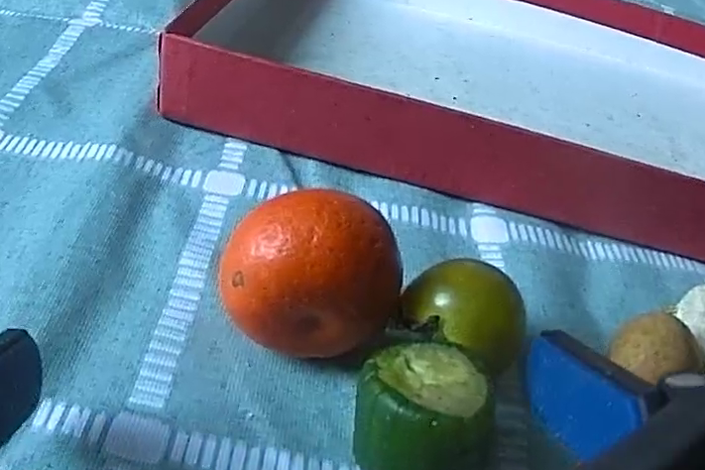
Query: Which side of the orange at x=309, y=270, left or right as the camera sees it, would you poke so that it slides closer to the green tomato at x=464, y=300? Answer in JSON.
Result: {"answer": "left"}
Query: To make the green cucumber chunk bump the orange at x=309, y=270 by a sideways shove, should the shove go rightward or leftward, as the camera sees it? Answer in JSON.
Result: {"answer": "leftward"}
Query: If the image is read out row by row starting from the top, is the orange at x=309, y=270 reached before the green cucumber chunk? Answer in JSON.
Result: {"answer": "yes"}
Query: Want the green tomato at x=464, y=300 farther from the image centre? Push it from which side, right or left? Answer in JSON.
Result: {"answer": "left"}
